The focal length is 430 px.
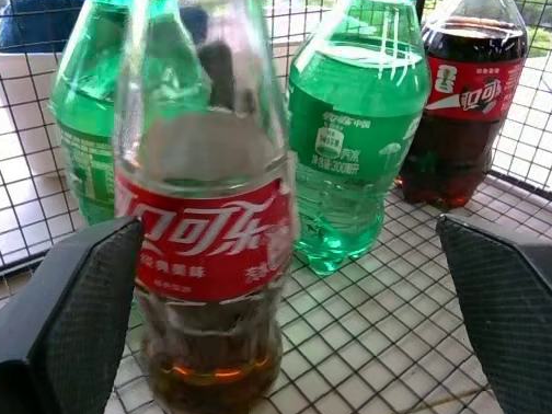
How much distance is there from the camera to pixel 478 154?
26.4cm

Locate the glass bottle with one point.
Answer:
(206,209)

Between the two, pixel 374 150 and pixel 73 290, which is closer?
pixel 73 290

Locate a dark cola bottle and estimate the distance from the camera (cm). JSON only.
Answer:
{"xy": [468, 89], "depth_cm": 23.5}

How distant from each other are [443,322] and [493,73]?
13.2cm

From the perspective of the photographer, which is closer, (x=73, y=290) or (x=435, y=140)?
(x=73, y=290)

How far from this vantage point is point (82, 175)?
6.06 inches

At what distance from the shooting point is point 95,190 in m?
0.156

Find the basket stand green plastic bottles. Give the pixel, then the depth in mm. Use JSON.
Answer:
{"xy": [359, 123], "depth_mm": 181}

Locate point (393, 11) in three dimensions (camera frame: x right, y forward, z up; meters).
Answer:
(0.047, 0.175, 0.079)

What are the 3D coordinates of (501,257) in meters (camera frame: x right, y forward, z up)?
(0.041, 0.081, -0.009)

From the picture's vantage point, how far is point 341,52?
0.180 metres

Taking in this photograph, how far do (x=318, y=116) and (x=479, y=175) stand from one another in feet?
0.479

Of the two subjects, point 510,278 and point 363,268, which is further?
point 363,268

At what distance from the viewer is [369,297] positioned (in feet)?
0.743

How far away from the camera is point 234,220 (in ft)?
0.357

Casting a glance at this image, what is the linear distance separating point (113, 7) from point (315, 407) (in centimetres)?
16.7

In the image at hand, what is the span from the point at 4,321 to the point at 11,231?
22.1 centimetres

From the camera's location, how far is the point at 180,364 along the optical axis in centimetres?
14.4

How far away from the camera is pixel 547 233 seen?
0.275 metres
